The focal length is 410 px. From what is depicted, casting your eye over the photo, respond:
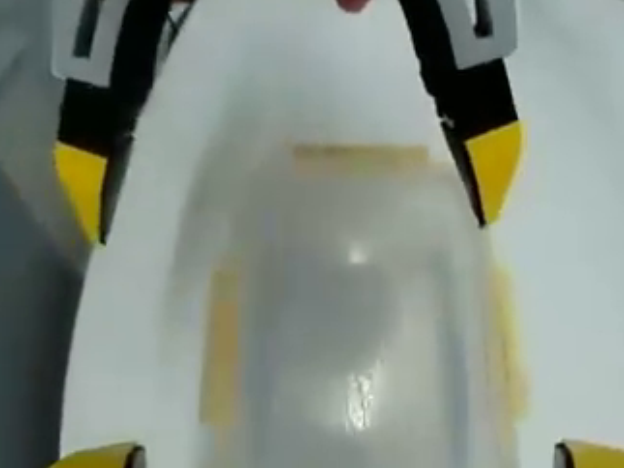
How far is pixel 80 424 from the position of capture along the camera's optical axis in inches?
7.68

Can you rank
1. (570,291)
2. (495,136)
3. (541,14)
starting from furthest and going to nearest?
(541,14) > (570,291) > (495,136)

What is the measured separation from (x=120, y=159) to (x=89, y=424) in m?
0.164

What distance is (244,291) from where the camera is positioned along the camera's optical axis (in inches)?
9.09

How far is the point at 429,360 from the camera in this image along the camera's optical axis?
0.204 metres

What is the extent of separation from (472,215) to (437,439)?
13.9 centimetres

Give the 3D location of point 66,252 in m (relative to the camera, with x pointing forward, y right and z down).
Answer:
(0.268, -0.185, 0.011)

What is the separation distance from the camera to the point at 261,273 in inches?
9.27

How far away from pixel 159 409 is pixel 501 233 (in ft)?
0.751

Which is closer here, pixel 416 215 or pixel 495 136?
pixel 495 136

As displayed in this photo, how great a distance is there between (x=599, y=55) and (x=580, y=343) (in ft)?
1.128

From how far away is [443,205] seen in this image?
251 millimetres

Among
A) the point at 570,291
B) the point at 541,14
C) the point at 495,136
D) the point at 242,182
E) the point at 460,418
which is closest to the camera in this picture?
the point at 495,136

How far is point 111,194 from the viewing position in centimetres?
13.7

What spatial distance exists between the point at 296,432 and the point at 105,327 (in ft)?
0.431

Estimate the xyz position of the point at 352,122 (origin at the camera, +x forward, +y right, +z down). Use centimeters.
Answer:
(29.1, 2.9, -8.1)

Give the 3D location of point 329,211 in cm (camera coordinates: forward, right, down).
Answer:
(25.3, 1.1, -1.4)

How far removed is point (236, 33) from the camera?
0.363 meters

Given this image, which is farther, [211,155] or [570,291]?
[211,155]

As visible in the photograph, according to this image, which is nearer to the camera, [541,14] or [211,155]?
[211,155]

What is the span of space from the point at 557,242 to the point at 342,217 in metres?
0.142

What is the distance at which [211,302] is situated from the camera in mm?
229

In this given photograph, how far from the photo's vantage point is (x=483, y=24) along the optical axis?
0.098m
